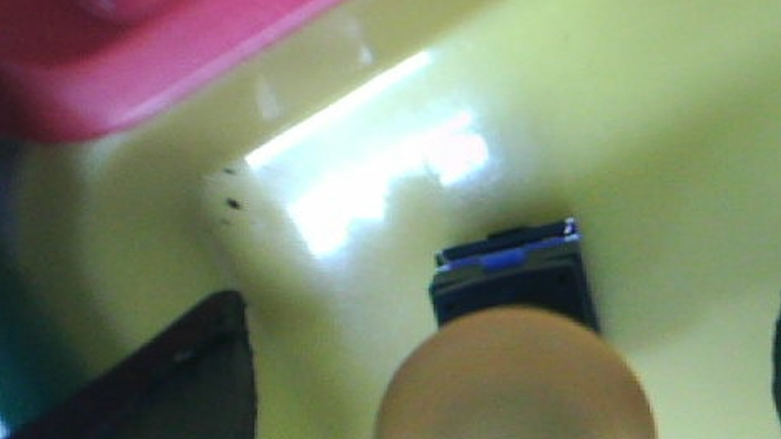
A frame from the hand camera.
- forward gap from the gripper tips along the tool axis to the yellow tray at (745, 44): 3.0 inches
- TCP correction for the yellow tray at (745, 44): right by 1.9 inches / up by 1.0 inches
